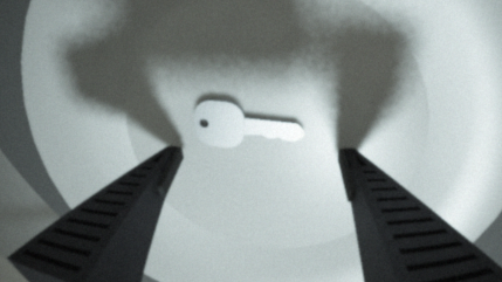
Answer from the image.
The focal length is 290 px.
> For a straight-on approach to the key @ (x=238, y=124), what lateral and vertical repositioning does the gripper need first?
Left: 7 millimeters and up: 14 millimeters
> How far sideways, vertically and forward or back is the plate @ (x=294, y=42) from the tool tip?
Right: 15 millimeters, up: 45 millimeters and forward: 3 millimeters
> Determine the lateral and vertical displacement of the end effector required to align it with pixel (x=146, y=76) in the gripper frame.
Left: 45 millimeters and up: 34 millimeters
